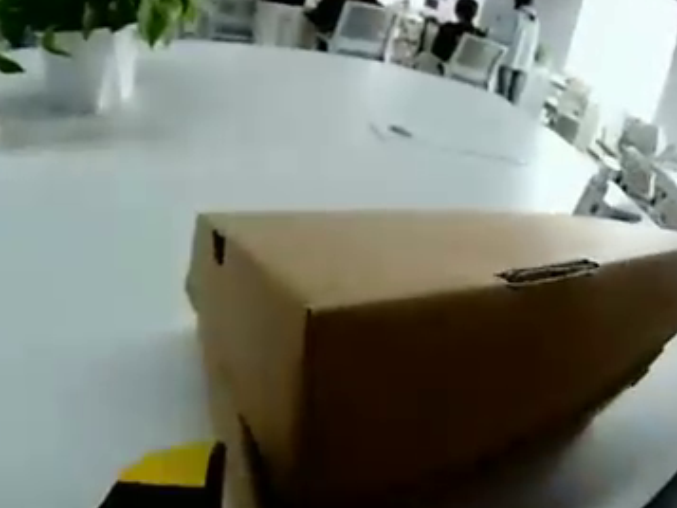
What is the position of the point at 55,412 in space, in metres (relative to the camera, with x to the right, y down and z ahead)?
(-0.152, 0.090, 0.169)

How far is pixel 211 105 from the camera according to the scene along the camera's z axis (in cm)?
55.2

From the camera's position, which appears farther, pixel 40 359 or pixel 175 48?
pixel 175 48

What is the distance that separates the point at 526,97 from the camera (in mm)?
3782

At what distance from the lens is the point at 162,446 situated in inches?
7.05

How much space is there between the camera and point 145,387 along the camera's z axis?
7.95 inches

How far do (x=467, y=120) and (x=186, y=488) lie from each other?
88.2 cm

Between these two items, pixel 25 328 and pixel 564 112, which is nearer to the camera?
pixel 25 328

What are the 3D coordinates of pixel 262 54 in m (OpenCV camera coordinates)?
(-0.168, -0.502, 0.905)

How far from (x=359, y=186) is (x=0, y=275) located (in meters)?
0.37

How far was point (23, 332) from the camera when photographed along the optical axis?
0.649 feet

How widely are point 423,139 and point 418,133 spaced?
0.75 inches

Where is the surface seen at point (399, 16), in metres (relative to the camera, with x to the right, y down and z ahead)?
(0.531, -1.719, 2.564)

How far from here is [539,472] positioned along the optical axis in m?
0.22

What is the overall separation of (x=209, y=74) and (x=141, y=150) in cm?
35.2

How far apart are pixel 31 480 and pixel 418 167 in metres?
0.53

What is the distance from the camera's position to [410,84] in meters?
0.96

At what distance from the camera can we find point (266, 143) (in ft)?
1.59

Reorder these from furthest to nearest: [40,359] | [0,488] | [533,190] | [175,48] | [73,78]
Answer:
[175,48] → [533,190] → [73,78] → [40,359] → [0,488]

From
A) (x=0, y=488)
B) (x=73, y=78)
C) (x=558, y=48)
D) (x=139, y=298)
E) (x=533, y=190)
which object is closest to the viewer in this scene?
(x=0, y=488)

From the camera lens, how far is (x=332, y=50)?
2573mm

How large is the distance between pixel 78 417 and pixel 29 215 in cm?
21.7

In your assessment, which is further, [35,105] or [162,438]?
[35,105]
